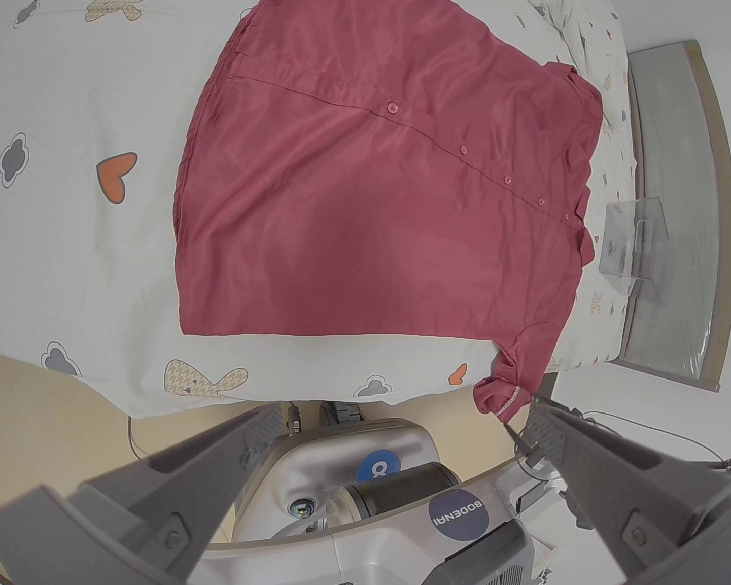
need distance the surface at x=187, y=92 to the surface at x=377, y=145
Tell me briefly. About 7.2 in apart.
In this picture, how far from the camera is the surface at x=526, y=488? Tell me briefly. Roughly 12.0 in.
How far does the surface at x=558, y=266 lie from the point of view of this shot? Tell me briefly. That's 15.6 in.
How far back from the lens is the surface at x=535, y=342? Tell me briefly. 15.4 in from the camera.
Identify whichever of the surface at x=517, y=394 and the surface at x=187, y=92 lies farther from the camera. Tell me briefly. The surface at x=517, y=394 is the farther one.
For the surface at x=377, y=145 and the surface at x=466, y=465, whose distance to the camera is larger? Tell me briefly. The surface at x=466, y=465 is more distant.
